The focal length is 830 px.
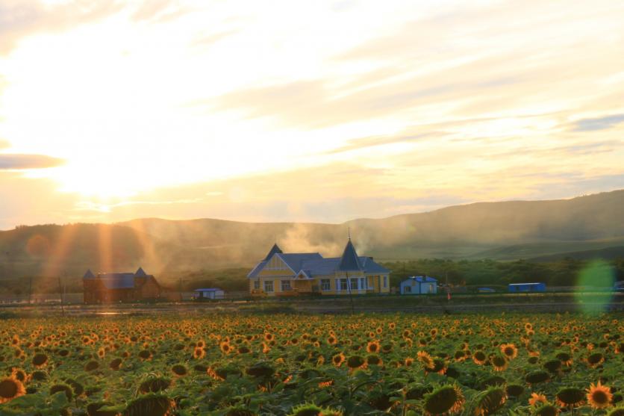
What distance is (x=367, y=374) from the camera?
9805 millimetres

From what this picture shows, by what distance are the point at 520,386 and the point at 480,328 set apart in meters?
19.2

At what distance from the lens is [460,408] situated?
666 centimetres

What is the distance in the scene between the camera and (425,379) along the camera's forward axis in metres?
9.22

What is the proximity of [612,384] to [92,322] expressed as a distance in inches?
1868

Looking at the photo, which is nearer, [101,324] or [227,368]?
[227,368]

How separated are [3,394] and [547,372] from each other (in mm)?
6425

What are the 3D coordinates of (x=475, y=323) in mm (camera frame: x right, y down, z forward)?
(6717, 4743, 34000)

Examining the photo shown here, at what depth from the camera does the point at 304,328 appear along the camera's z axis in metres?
28.2

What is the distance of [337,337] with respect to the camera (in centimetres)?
2167

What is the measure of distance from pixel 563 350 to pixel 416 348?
402 centimetres

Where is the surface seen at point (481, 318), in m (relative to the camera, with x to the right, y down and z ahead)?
(8.57, 5.58, 41.88)

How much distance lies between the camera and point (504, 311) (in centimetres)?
5394

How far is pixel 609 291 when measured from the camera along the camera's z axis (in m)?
76.7

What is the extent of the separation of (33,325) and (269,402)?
1543 inches

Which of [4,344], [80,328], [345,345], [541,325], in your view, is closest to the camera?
[345,345]

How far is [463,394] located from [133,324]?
33.3 metres

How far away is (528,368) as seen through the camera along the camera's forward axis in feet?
35.7

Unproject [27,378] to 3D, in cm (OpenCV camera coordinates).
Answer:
(-375, 225, 1096)

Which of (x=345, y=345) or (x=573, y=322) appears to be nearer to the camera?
(x=345, y=345)

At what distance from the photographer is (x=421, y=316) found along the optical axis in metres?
51.4

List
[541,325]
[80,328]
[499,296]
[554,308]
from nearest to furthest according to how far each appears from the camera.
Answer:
1. [541,325]
2. [80,328]
3. [554,308]
4. [499,296]

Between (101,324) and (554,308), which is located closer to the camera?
(101,324)
